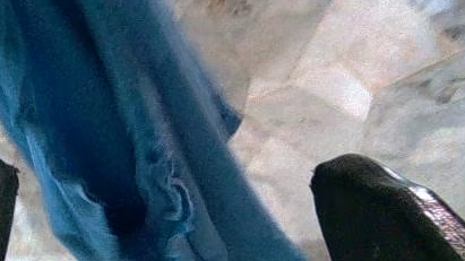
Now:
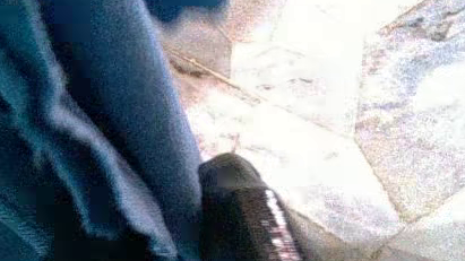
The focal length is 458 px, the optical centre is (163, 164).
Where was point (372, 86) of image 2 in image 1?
[376, 136]
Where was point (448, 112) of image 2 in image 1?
[443, 170]
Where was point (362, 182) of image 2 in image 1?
hidden
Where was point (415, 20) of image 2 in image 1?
[424, 81]
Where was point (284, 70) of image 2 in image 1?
[296, 109]
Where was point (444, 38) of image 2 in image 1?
[448, 102]
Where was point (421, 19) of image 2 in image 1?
[429, 81]
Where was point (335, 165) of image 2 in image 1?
hidden
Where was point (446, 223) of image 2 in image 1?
out of view
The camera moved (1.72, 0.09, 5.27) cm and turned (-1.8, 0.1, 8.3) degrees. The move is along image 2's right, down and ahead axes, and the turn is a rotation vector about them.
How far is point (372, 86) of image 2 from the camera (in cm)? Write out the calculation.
In image 1: (376, 136)
Lens distortion: small
Without the rotation = (376, 136) rotated by (1.8, -0.1, -8.3) degrees = (368, 91)
Parallax in y = 91 - 86 = 5 px, too small to triangulate
Depth ≈ 79.3 cm
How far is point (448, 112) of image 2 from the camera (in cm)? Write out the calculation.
In image 1: (443, 170)
Lens distortion: small
Without the rotation = (443, 170) rotated by (1.8, -0.1, -8.3) degrees = (439, 115)
Parallax in x = 439 - 448 = -9 px, too small to triangulate
Depth ≈ 74.0 cm
